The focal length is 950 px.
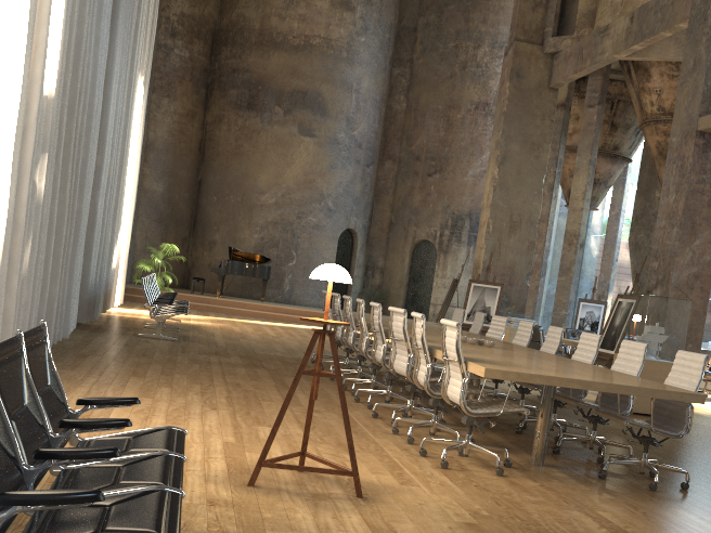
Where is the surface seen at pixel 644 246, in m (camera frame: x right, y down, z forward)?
(6.21, -0.42, 20.47)

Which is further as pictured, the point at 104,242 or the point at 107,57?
the point at 104,242

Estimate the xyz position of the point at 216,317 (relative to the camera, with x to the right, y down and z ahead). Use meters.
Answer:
(-3.01, 1.13, 20.69)

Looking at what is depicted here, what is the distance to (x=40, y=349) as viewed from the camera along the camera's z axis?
4.09 meters

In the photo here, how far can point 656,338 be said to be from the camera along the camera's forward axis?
27.9 meters

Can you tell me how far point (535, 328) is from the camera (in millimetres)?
15791

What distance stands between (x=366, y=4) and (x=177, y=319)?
11.7 meters

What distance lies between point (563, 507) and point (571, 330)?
38.9 ft

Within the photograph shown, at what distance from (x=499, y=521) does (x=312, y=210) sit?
2090 centimetres

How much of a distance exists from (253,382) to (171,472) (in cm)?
651

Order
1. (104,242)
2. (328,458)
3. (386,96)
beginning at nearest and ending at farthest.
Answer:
(328,458) → (104,242) → (386,96)

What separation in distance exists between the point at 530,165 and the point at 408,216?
7.76 metres

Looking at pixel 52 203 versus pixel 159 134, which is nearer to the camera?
pixel 52 203

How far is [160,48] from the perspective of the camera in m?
25.3

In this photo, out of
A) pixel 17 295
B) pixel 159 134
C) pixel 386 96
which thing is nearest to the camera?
pixel 17 295

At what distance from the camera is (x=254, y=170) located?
84.2 feet

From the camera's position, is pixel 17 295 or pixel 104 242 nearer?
pixel 17 295

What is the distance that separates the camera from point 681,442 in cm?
976

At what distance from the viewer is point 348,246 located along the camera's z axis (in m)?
26.9

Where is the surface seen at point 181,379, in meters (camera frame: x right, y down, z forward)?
(-1.73, 1.13, 9.43)

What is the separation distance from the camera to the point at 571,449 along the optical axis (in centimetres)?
825

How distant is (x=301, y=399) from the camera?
9176 millimetres

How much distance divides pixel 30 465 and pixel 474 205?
23796 mm
